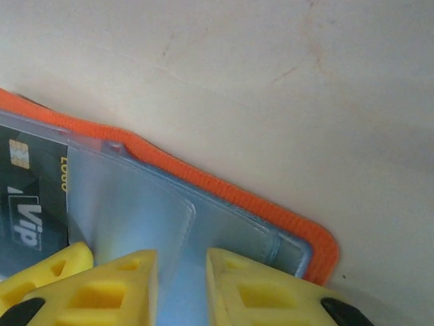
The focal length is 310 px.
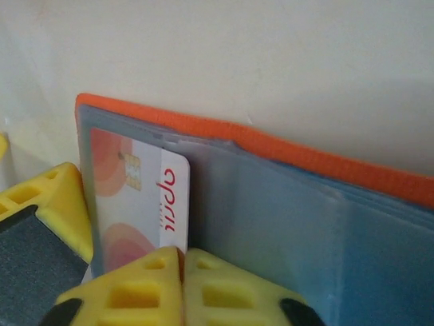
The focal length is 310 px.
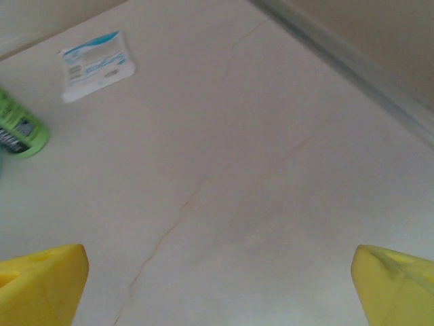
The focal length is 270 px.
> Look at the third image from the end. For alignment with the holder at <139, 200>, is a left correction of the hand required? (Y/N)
Y
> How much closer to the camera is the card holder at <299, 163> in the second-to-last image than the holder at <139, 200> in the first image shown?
3.4 cm
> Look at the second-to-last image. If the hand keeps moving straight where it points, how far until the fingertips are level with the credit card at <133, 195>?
2.0 cm
